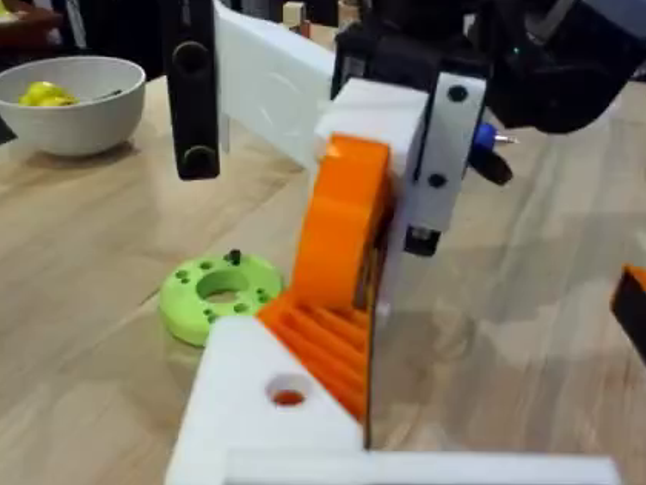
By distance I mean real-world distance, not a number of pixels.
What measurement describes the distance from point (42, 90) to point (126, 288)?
11.61 inches

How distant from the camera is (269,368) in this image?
5.44 inches

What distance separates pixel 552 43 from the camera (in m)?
0.30

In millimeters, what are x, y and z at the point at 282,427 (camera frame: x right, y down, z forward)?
(-9, 40, 120)

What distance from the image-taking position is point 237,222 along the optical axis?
1.707 feet

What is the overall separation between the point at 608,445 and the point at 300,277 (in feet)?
0.87

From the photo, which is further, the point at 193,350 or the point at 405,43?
the point at 193,350

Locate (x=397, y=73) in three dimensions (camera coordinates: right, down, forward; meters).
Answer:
(0.030, -0.068, 0.225)

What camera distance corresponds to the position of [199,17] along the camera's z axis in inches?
12.04

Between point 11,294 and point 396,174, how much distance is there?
0.37 metres

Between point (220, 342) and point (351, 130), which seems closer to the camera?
point (220, 342)

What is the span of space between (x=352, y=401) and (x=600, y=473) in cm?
5.7

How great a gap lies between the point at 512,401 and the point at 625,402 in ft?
0.24

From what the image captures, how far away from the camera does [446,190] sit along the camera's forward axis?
9.56 inches

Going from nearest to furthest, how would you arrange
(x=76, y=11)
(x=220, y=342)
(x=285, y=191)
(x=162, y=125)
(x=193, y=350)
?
(x=220, y=342), (x=193, y=350), (x=285, y=191), (x=162, y=125), (x=76, y=11)

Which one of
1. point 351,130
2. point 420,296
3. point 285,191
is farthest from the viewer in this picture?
point 285,191

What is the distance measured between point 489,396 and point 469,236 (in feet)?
0.60

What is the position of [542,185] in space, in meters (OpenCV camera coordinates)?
(0.233, -0.060, 0.582)

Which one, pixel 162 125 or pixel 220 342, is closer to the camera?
pixel 220 342

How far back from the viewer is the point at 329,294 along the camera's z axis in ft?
0.55

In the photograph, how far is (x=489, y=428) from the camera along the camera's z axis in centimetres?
33.7

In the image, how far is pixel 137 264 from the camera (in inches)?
18.54

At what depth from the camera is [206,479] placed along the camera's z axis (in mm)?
111
